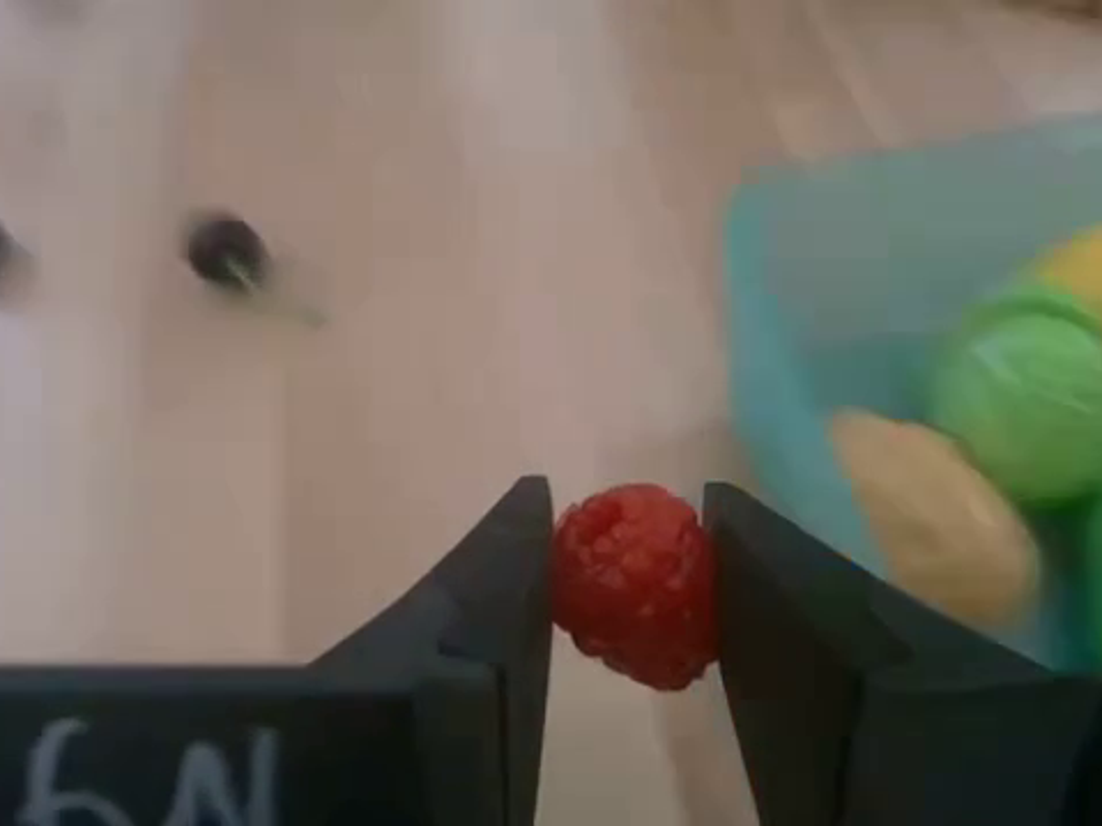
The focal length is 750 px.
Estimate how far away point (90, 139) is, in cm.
30.6
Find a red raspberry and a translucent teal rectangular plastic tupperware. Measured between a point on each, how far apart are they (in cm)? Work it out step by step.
Red raspberry: at (631, 551), depth ≈ 9.4 cm
Translucent teal rectangular plastic tupperware: at (875, 238), depth ≈ 19.8 cm
Offset in the image plane ≈ 9.9 cm
Depth offset = 19.8 - 9.4 = 10.4 cm
Total distance = √(offset in the image plane² + depth offset²) = √(9.9² + 10.4²) = 14.4 cm
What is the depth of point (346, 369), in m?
0.239
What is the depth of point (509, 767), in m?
0.070
